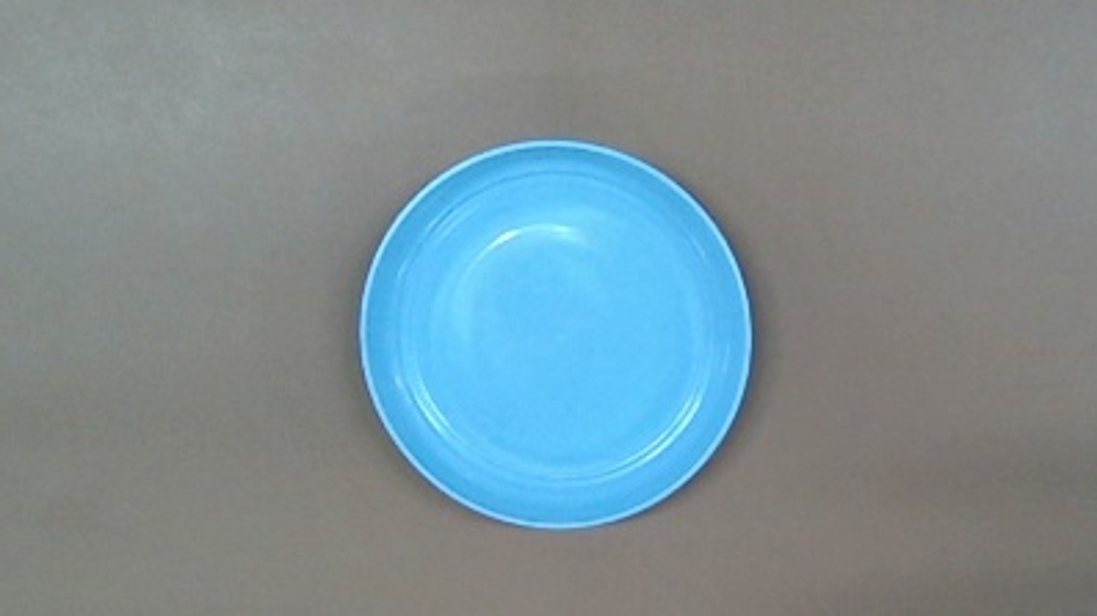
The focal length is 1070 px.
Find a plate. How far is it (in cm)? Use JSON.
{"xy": [556, 305], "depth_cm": 56.2}
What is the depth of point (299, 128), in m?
0.542
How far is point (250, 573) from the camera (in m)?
0.590
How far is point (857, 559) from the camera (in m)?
0.603
